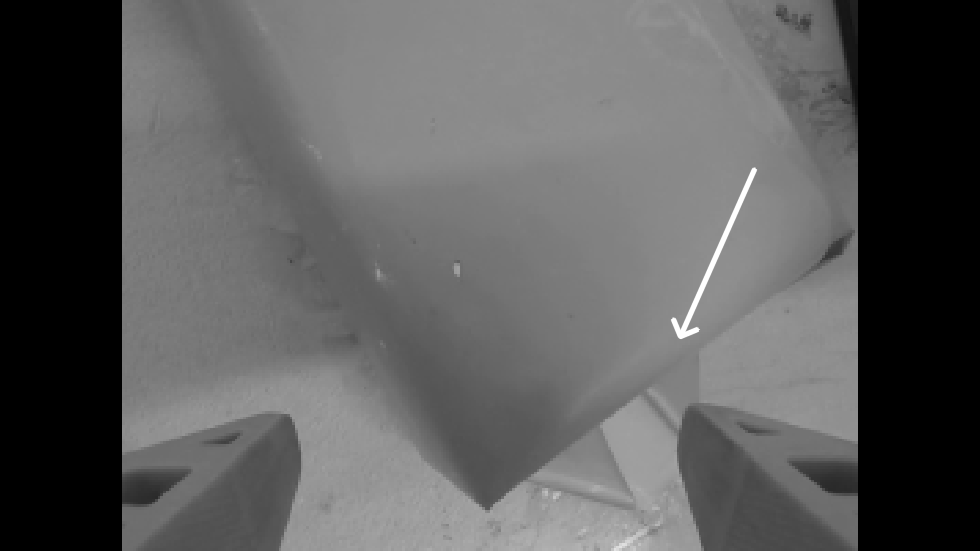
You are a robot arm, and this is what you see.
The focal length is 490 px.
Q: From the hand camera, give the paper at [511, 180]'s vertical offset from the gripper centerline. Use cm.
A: 3.5 cm up
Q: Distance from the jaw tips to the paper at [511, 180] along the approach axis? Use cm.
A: 4.7 cm
